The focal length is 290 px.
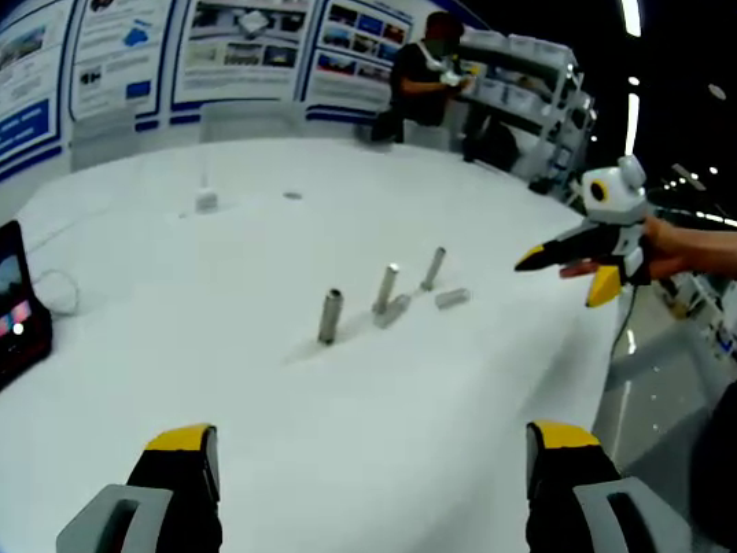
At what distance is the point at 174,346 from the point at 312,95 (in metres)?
2.341

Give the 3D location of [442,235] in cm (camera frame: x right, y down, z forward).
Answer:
(13.6, -7.7, 52.3)

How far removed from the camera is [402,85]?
1.323 m

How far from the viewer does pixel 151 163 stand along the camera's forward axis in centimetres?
59.2

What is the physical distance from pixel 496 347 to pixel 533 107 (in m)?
2.565

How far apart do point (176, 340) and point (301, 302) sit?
0.135m

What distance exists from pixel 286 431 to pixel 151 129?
210.0cm

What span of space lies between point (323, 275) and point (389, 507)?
0.259m

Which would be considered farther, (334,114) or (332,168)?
(334,114)

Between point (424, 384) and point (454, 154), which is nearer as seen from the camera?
point (424, 384)

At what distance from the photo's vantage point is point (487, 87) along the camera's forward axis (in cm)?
210.7

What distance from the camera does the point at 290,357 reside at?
0.239 meters

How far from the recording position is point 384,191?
0.657 metres

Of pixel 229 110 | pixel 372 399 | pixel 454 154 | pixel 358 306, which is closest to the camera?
pixel 372 399

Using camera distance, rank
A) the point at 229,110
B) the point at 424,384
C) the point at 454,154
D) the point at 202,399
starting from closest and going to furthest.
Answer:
1. the point at 202,399
2. the point at 424,384
3. the point at 229,110
4. the point at 454,154

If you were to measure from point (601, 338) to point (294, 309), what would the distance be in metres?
0.486

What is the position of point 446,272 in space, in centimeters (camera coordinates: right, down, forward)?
(11.4, -0.7, 41.3)

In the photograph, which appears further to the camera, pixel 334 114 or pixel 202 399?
pixel 334 114

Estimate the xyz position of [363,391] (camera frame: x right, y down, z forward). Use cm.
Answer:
(-0.4, 9.5, 22.7)

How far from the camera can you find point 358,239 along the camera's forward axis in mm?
437

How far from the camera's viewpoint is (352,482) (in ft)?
0.530

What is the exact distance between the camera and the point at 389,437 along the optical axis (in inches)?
7.75

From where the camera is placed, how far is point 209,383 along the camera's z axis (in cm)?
19.7
